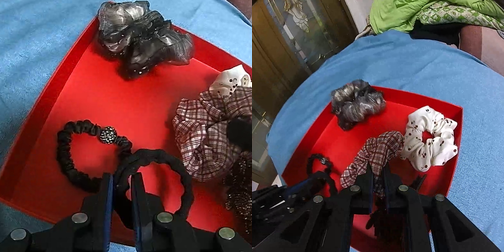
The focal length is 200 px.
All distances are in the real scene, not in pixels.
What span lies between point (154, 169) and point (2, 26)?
0.811ft

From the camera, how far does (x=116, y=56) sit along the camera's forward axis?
0.19 m

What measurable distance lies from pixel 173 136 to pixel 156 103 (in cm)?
3.7

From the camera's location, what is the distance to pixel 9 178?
0.11 meters

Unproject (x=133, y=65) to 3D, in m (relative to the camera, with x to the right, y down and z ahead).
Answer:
(0.007, -0.055, 0.174)

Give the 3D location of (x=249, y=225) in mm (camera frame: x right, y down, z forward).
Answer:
(112, 89, 138)

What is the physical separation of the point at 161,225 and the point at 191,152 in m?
0.08

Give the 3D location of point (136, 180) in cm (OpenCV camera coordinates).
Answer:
(0.6, 3.0, 10.7)

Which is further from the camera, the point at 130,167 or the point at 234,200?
the point at 234,200

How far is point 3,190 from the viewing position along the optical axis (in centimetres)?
9.9

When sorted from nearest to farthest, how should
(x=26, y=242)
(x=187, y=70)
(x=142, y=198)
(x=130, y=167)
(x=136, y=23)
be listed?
(x=26, y=242)
(x=142, y=198)
(x=130, y=167)
(x=136, y=23)
(x=187, y=70)

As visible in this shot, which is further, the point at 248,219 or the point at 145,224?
the point at 248,219

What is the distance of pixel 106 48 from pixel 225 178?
16.7cm

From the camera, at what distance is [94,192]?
134mm

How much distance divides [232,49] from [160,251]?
0.36m

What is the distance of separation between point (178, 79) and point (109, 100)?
0.299 ft

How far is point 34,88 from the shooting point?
0.17 m

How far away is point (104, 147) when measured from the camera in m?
0.15

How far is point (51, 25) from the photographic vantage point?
0.22m

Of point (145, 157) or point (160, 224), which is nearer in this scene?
point (160, 224)

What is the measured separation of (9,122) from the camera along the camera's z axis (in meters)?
0.15

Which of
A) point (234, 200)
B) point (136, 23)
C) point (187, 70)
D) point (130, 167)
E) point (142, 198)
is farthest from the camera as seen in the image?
point (187, 70)

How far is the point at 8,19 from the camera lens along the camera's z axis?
0.680ft
